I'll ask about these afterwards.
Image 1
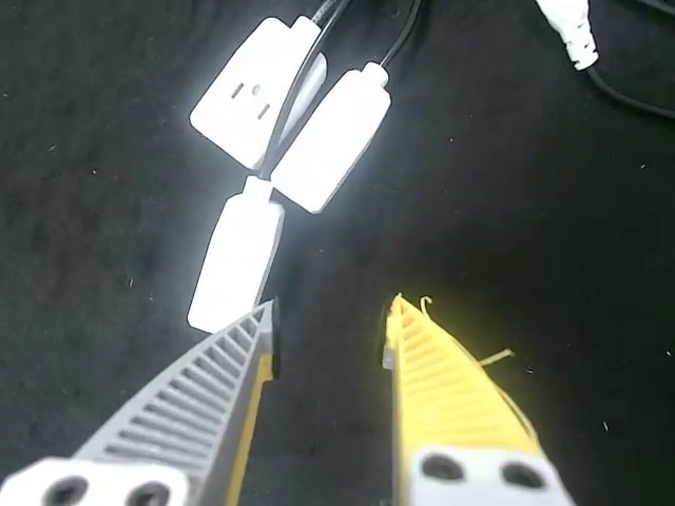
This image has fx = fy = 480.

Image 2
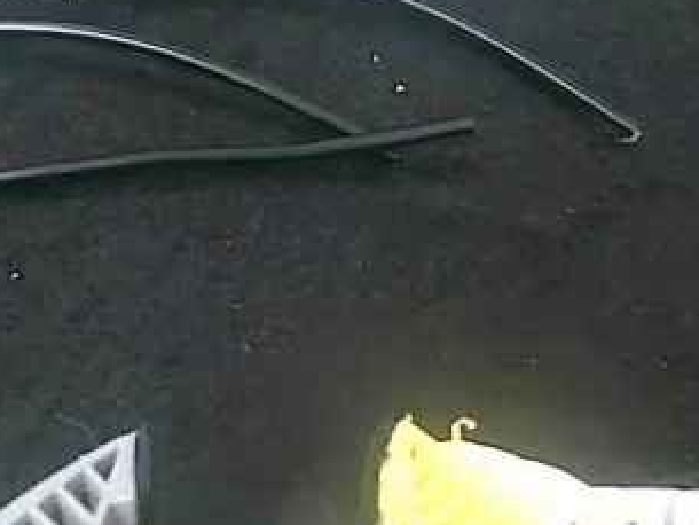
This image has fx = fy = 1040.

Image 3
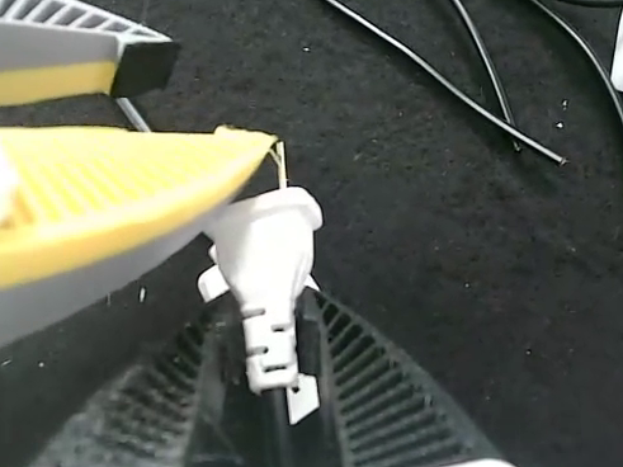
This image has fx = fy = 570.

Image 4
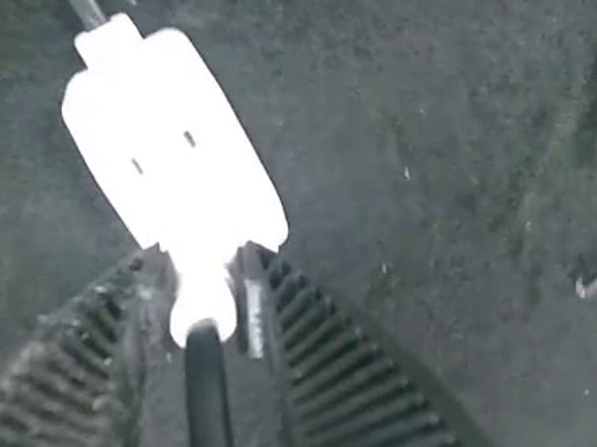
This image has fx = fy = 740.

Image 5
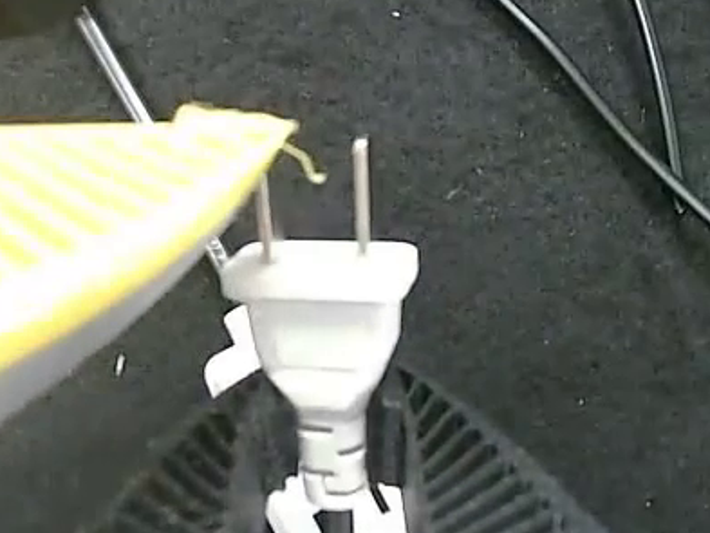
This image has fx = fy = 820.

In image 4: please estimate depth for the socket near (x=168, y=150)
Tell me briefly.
About 0.146 m.

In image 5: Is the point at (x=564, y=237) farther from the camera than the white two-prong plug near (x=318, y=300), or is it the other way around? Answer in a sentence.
The farther one is the point at (x=564, y=237).

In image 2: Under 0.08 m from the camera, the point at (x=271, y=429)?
no

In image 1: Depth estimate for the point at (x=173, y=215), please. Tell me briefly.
Depth: 0.189 m.

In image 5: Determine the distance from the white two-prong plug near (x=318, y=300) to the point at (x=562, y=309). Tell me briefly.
Around 0.088 m, point to point.

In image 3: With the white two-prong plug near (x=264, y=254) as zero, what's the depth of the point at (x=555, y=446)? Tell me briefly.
0.051 m.

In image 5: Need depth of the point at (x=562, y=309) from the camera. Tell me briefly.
Estimated at 0.185 m.

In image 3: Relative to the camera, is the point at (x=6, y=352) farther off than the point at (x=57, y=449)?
yes

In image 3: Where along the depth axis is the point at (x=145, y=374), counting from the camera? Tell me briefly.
Close to 0.096 m.

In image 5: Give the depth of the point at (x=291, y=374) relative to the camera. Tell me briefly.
Depth: 0.116 m.

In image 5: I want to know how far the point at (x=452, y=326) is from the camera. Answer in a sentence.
I'd say 0.184 m.

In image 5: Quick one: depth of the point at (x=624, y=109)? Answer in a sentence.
Its depth is about 0.195 m.

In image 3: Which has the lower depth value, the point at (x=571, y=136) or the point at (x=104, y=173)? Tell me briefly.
The point at (x=104, y=173), it seems.

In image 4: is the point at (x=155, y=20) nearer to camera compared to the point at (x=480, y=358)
yes

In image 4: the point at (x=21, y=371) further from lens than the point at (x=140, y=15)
no

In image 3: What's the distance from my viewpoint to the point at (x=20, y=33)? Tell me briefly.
About 0.103 m.

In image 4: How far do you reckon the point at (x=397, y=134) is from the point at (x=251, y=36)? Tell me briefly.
approx 0.041 m

